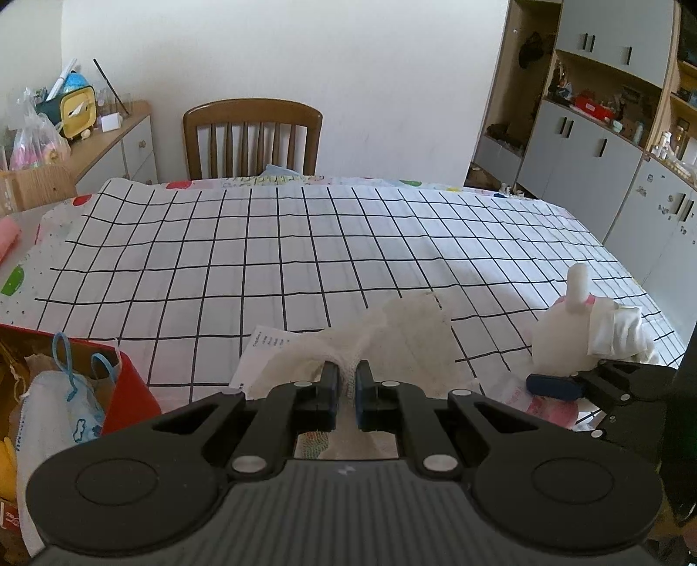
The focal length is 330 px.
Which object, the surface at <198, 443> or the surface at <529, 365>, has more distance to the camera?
The surface at <529, 365>
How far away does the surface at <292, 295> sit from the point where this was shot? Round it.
32cm
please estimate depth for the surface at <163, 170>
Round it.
102cm
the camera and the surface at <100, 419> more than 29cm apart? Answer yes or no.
No
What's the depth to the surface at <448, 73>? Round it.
102cm
